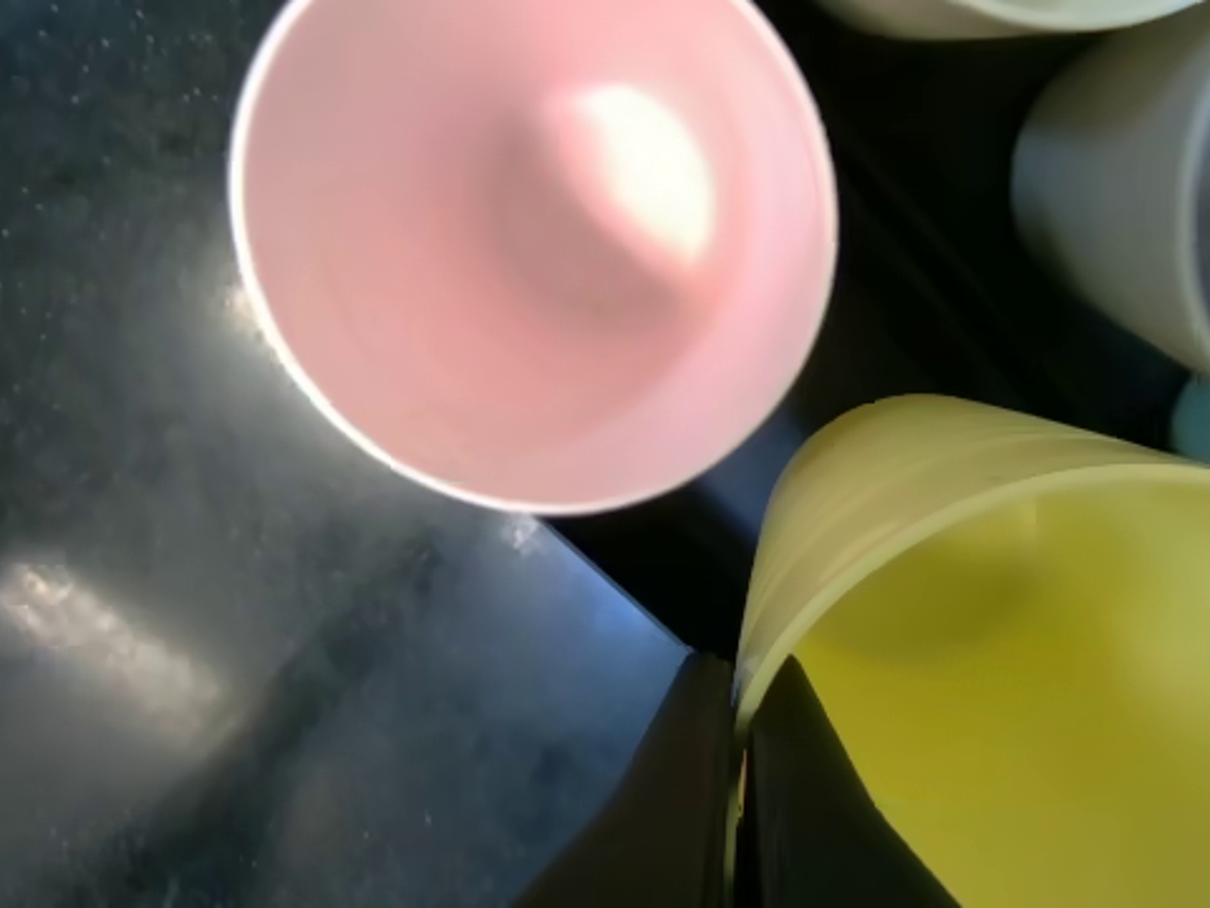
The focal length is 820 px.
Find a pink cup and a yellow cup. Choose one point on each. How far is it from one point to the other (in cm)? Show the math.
Pink cup: pixel (538, 192), depth ≈ 15.8 cm
Yellow cup: pixel (1135, 667), depth ≈ 13.4 cm
Offset across the image ≈ 13.4 cm
Depth offset = 15.8 - 13.4 = 2.4 cm
Straight-line distance = √(offset across the image² + depth offset²) = √(13.4² + 2.4²) = 13.6 cm
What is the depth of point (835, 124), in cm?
18.1
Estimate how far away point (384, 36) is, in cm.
11.1
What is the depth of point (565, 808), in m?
0.070
